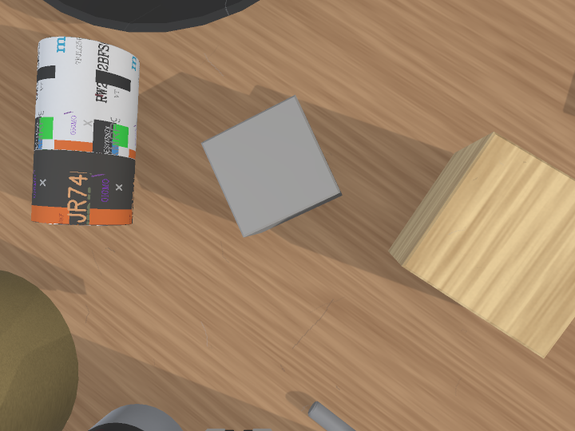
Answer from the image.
Straight-line distance, the surface at (218,25) to the block at pixel (271,168)?
Options: 0.069m | 0.037m
Answer: 0.069m
Straight-line distance, the battery at pixel (85,133) to the cube at pixel (499,240)?
Options: 0.128m | 0.075m
Answer: 0.128m
Straight-line distance, the surface at (476,9) to the surface at (357,239)?
Options: 0.091m | 0.026m | 0.048m
Answer: 0.091m
Straight-line distance, the surface at (63,151) to the surface at (259,61)?
Options: 0.076m | 0.008m | 0.017m | 0.036m
Answer: 0.076m
Straight-line distance, the surface at (553,393) to the surface at (81,412)?
Options: 0.084m | 0.383m | 0.814m | 0.180m
Answer: 0.180m
depth of the cube at pixel (499,240)
Options: 0.201m | 0.383m | 0.106m | 0.729m
Answer: 0.106m
If I'm looking through this camera, how far away is the block at pixel (271,168)?
Options: 0.128m | 0.199m | 0.083m | 0.309m
Answer: 0.128m
I wonder if the battery at pixel (85,133) is further away from the camera than the surface at (259,61).
Options: No | Yes
Answer: No
